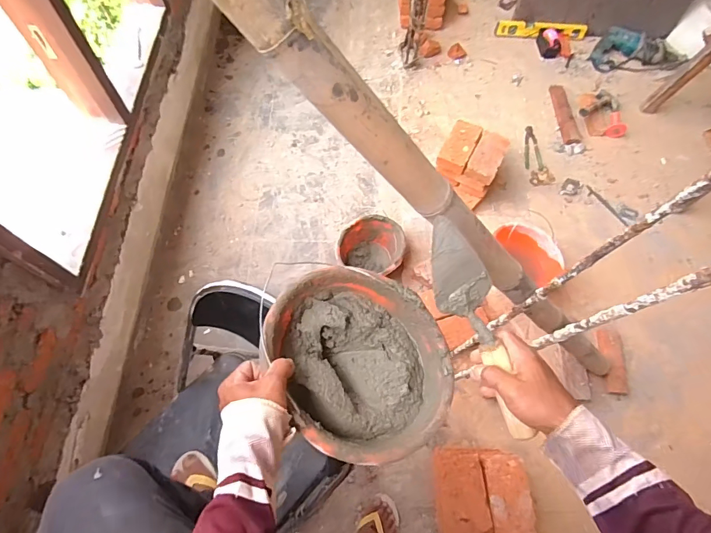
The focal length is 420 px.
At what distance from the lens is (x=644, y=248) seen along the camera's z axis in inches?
69.50

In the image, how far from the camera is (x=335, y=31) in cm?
226.7

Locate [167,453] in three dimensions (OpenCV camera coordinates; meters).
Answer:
(-0.421, 0.419, 0.931)

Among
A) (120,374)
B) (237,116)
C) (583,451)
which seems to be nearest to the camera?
(583,451)

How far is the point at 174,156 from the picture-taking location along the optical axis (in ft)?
5.755

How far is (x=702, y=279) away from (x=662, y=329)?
1457mm

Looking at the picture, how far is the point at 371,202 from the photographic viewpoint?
1.813 metres

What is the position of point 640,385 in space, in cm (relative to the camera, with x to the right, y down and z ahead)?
(100.9, 42.2, 147.2)

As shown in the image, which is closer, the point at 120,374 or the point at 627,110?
the point at 120,374

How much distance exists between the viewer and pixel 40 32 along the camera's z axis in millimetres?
1027

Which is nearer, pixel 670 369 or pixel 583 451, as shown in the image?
pixel 583 451

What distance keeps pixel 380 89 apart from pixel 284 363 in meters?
1.878

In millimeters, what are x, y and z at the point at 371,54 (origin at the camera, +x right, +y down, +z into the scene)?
(86, -1136, 2225)

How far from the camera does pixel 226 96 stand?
211.8 cm

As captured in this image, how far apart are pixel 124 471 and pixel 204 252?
4.224 feet

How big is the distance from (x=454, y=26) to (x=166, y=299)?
1925 mm

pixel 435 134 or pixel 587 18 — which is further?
pixel 587 18

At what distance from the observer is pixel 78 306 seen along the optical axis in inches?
44.19

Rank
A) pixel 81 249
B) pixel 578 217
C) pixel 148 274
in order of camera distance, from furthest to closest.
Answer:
pixel 578 217 → pixel 148 274 → pixel 81 249

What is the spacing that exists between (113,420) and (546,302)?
1.341 m

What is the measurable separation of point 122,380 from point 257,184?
0.933m

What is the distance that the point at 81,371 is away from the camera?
1.151 m

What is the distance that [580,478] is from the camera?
41.9 cm
